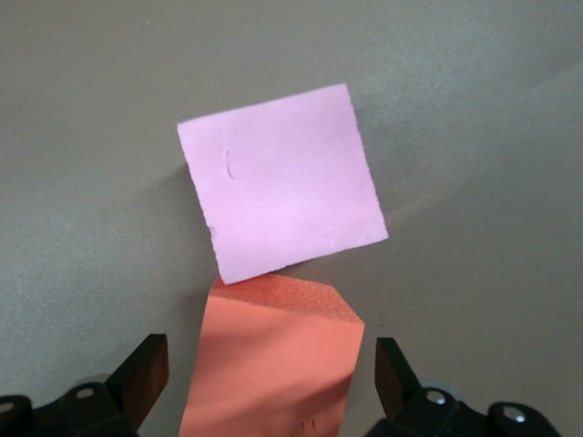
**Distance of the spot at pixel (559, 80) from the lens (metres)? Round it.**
0.20 m

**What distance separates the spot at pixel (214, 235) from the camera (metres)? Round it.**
0.13 m

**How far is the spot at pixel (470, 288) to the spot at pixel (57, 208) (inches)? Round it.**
9 in

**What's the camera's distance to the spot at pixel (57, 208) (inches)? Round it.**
7 in

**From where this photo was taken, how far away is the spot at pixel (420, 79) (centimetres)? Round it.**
19 cm

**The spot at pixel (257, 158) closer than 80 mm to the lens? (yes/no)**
no

